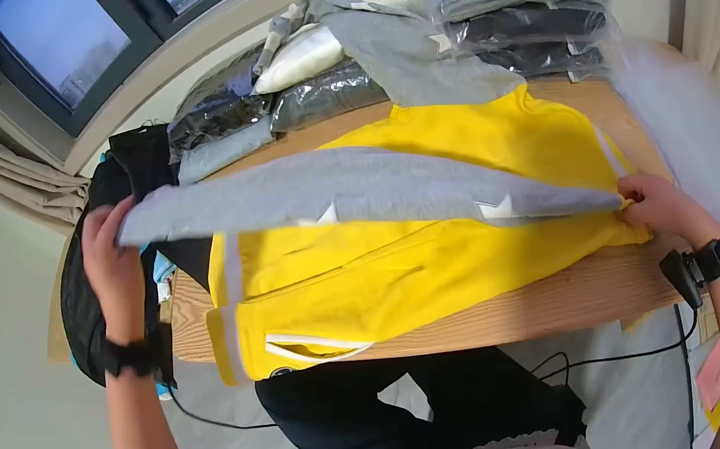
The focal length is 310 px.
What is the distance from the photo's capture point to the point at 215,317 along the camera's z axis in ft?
1.240

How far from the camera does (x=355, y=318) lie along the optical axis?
32.1cm

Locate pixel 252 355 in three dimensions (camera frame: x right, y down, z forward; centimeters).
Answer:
(-13.5, 15.4, 33.9)

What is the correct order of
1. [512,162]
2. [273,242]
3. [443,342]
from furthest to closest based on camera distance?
[273,242], [512,162], [443,342]

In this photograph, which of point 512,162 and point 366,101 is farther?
point 366,101

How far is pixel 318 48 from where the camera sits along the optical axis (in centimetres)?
41.3

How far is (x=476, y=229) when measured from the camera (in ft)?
1.048

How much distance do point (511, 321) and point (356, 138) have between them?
0.325 m

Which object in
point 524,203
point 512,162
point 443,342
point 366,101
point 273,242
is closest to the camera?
point 524,203

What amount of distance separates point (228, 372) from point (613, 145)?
1.978ft

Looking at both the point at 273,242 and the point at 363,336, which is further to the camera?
the point at 273,242

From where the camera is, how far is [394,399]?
90.8cm

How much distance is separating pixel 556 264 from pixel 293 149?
0.459m

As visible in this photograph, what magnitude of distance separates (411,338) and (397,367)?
232 millimetres

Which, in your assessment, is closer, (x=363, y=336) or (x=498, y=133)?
(x=363, y=336)

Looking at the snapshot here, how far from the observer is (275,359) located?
0.331 m

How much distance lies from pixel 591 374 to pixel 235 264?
1.062 meters

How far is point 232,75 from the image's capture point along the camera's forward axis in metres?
0.500

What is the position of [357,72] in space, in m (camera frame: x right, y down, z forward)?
(-0.010, -0.240, 0.450)

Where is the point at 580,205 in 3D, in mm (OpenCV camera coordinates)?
(216, -26, 253)

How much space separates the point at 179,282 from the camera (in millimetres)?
497

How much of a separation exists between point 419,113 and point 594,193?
0.872ft

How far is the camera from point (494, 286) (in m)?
0.296
